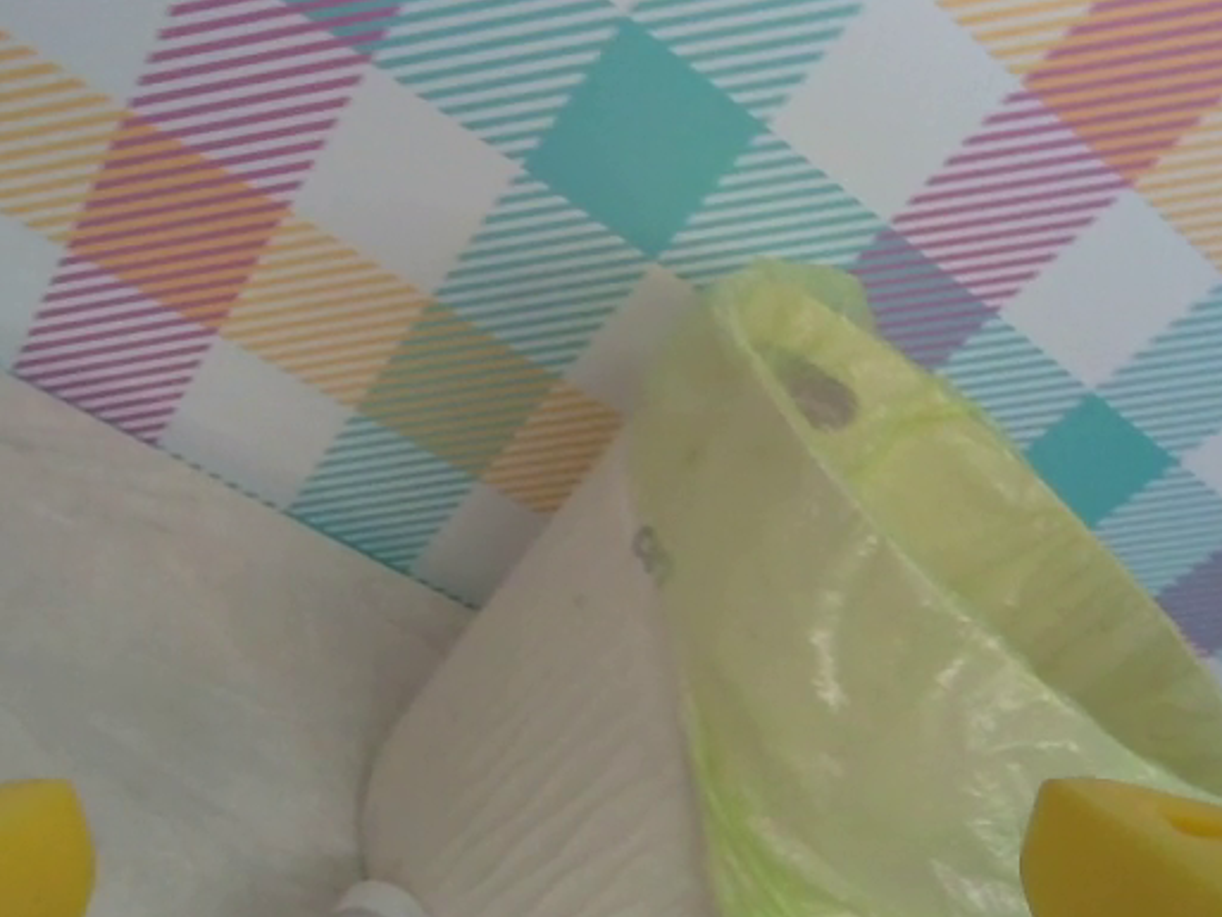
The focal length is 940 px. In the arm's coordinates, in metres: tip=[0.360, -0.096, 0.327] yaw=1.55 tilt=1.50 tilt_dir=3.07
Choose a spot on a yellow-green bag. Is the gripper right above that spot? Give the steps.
Yellow-green bag: at (908, 639)
Spot straight below the gripper: below the image
Offset right in the image ≈ 0.131 m
Offset up in the image ≈ 0.131 m
Image right, in the arm's axes = (cos(yaw), sin(yaw)) = (cos(1.55), sin(1.55)) = (0.021, 1.000)
Image up, in the arm's axes = (-sin(yaw), cos(yaw)) = (-1.000, 0.021)
Move = offset right × image right + offset up × image up = 0.131 × (0.021, 1.000) + 0.131 × (-1.000, 0.021) = (-0.128, 0.134) m
New position = tip + move = (0.360, -0.096) + (-0.128, 0.134) = (0.232, 0.038) m
Length of the move = √((-0.128)² + 0.134²) = 0.185 m
Lined up (within 0.02 m)? 0.185 ≥ 0.02, so no
